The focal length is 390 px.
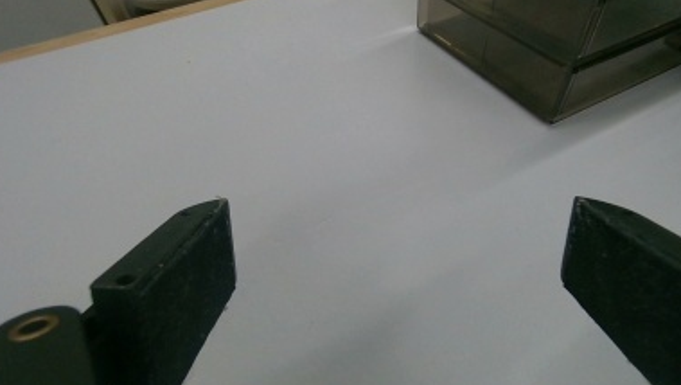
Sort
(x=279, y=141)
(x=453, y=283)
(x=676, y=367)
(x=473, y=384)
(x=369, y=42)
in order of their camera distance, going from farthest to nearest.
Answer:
(x=369, y=42), (x=279, y=141), (x=453, y=283), (x=473, y=384), (x=676, y=367)

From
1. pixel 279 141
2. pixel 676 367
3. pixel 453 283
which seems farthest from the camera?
pixel 279 141

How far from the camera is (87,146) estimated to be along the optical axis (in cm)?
23.8

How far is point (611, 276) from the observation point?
0.252 ft

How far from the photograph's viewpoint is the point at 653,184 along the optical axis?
181 mm

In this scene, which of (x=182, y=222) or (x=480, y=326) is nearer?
(x=182, y=222)

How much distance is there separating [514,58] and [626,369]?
0.532ft

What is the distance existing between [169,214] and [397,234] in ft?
0.370

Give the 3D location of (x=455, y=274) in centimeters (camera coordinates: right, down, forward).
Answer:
(4.8, 3.4, 16.1)

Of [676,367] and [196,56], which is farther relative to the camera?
[196,56]

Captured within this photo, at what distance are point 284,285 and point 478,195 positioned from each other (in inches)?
3.96

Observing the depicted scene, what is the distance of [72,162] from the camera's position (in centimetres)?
23.0

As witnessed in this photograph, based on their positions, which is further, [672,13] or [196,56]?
[196,56]

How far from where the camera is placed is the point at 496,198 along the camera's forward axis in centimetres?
18.4

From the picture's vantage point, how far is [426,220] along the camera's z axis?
180 mm

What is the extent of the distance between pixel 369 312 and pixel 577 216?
0.296 ft

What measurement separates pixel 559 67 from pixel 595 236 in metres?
0.144

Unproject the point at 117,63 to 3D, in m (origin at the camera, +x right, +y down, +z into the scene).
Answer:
(-0.168, -0.097, 0.300)

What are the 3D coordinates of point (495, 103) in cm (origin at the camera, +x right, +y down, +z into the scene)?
(9.3, -5.3, 23.0)

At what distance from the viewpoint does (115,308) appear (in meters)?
0.062

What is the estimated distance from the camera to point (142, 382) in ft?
0.216

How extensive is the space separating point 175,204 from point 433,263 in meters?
0.131

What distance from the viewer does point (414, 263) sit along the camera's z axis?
0.544 ft
